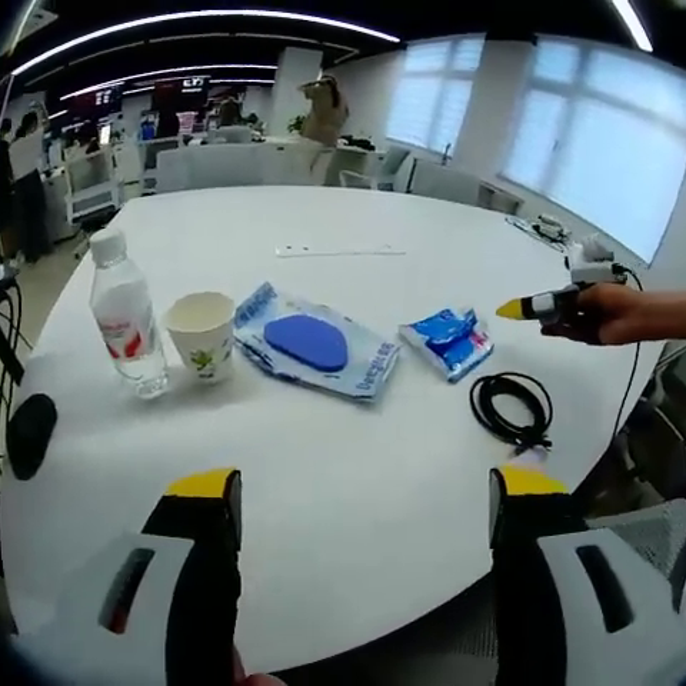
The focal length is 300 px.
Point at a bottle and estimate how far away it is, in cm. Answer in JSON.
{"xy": [120, 300], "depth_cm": 18.3}
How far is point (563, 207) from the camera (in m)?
1.973
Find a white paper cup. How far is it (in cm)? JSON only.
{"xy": [200, 317], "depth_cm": 27.1}
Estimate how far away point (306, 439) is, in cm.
27.2
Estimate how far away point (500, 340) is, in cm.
46.9
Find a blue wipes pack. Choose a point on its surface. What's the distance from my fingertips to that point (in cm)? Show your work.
Where the fingertips would meet: pixel (360, 458), depth ≈ 12.4 cm
Blue wipes pack: pixel (450, 339), depth ≈ 40.4 cm
Forward = object depth − fingertip depth = 40.4 − 12.4 = 28.0 cm
Right of the fingertips ≈ 11.9 cm
Down from the fingertips ≈ -5.3 cm
Distance = √(forward² + right² + down²) = √(28.0² + 11.9² + (-5.3)²) = 30.9 cm
